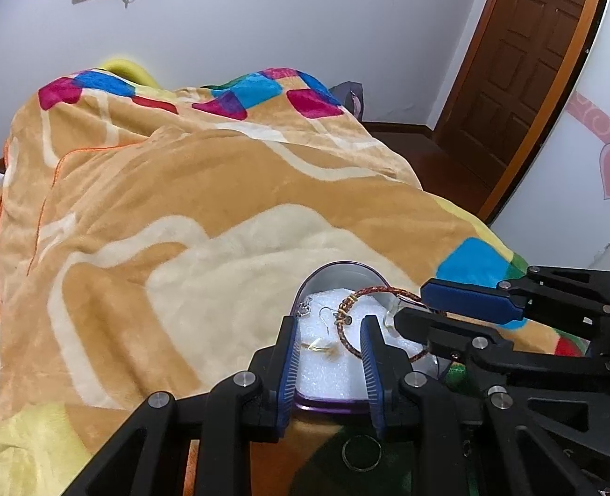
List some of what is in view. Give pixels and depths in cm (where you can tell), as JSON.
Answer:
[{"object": "plain gold ring", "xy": [361, 453]}, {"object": "bracelet", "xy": [345, 321]}, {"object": "pale earring", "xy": [317, 347], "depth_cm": 15.2}]

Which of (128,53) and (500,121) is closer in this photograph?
(128,53)

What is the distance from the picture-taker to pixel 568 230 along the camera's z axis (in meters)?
0.72

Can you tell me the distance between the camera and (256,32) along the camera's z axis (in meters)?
1.04

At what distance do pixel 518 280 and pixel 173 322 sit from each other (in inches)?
8.00

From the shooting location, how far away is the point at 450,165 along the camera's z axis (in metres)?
1.75

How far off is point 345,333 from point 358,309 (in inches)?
0.75

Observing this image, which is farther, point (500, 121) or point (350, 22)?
point (500, 121)

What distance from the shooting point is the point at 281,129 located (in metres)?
0.54

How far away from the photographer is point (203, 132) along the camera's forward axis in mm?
277

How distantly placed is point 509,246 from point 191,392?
4.249 feet

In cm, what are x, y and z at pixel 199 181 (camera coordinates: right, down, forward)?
(-9.2, -5.7, 23.2)

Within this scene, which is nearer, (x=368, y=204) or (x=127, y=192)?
(x=127, y=192)

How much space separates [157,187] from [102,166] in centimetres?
16.8

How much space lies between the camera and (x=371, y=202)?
277 mm

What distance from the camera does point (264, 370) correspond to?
84 mm

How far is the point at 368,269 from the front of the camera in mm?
184

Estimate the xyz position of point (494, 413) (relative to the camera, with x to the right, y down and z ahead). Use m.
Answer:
(0.049, 0.044, 0.054)
